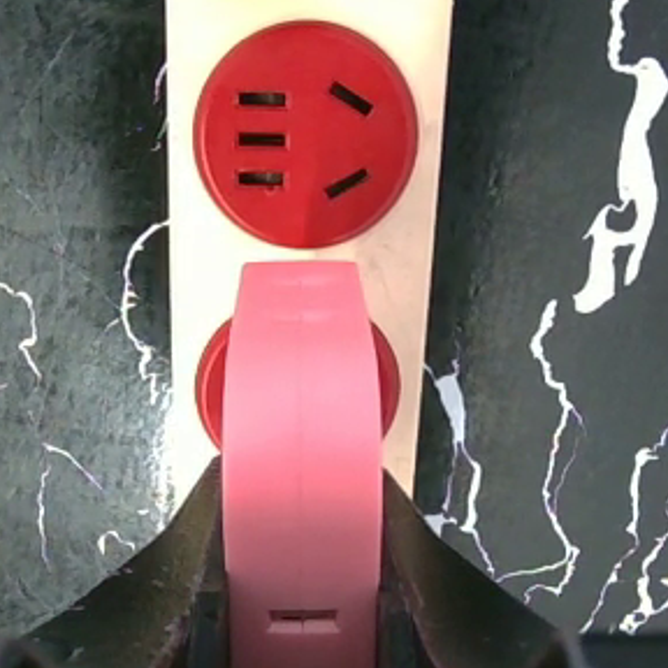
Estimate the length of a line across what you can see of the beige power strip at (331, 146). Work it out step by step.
True size ≈ 4.5 cm
Endpoints: (170, 146), (439, 146)
Size in the image = 439 - 170 = 269 px
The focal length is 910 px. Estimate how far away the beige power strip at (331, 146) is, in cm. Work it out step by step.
Distance = focal length * true size / size in the image = 910 * 4.5 / 269 = 15.2 cm
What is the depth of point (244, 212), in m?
0.151
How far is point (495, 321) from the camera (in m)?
0.194
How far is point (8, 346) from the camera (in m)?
0.188
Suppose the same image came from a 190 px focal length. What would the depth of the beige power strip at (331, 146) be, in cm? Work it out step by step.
Distance = focal length * true size / size in the image = 190 * 4.5 / 269 = 3.2 cm
